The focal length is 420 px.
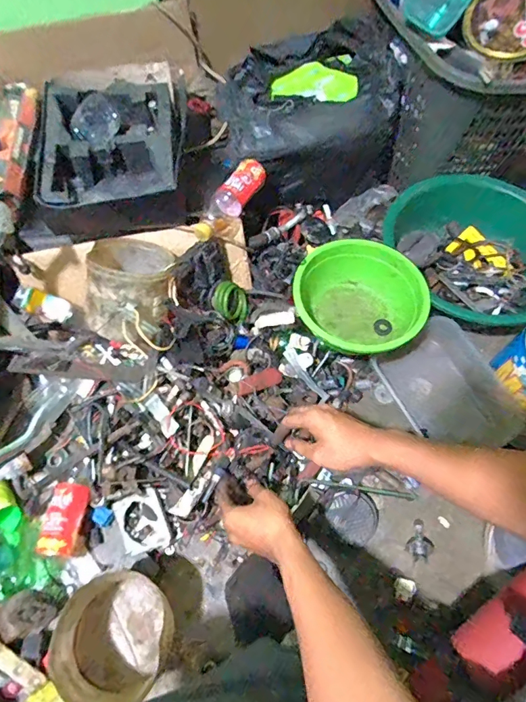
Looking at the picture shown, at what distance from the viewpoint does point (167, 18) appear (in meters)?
0.79

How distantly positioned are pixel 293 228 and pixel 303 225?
0.02m

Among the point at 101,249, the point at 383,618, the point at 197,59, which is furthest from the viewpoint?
the point at 197,59

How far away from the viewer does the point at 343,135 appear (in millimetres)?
897

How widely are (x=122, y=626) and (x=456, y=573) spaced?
19.74 inches

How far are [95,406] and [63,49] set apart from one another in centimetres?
65.6

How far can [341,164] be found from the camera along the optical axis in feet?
3.05

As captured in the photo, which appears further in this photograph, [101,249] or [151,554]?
[101,249]

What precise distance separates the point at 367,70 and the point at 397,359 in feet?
1.88

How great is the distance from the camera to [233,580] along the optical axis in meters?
0.65

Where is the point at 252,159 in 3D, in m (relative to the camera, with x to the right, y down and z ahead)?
(-0.019, -0.347, 0.766)

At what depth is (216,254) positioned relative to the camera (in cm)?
73.9

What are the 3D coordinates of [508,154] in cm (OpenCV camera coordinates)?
(49.5, -39.6, 85.3)

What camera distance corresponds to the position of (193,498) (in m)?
0.62

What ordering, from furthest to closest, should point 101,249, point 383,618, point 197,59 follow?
point 197,59 → point 101,249 → point 383,618

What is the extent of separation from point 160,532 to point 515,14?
96.3 cm

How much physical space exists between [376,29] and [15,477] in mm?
1030

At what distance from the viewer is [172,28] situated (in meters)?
0.81

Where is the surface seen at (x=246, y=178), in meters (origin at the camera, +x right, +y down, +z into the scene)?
(-0.030, -0.310, 0.757)

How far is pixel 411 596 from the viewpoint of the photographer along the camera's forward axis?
24.73 inches

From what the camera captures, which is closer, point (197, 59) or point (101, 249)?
point (101, 249)

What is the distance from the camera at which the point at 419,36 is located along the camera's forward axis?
0.73 meters

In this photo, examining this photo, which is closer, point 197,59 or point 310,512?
point 310,512
